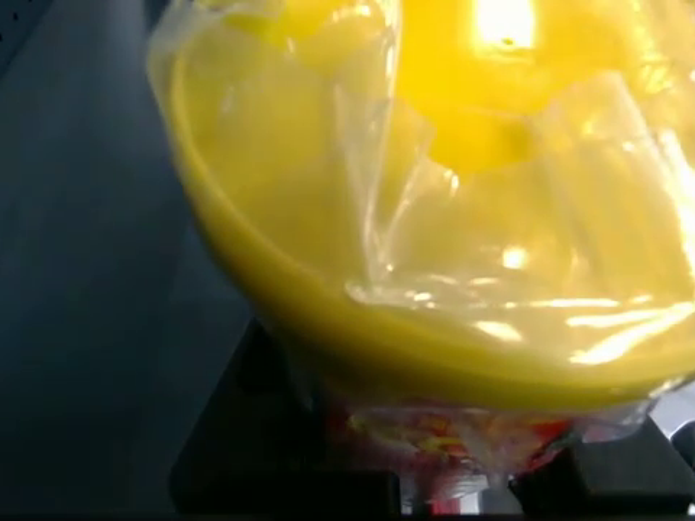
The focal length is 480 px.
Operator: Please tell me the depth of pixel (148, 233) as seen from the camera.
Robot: Close to 28.5 cm.
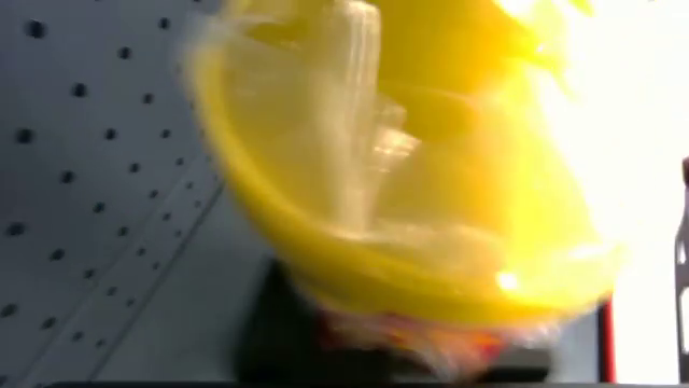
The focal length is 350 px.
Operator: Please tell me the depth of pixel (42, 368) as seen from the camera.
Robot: Close to 17.6 cm.
